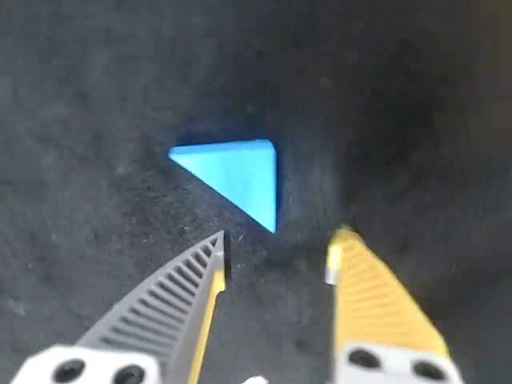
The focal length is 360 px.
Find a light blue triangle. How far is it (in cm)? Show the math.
Position in the image: (236, 178)
Opposite edges: (220, 194), (260, 139)
Apparent size = √((260 − 220)² + (194 − 139)²) = 68 px
Real size ≈ 2.3 cm
Depth = focal length × real size ÷ apparent size = 360 × 2.3 ÷ 68 = 12.2 cm
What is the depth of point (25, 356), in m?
0.178
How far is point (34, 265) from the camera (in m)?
0.147
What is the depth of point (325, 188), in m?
0.136
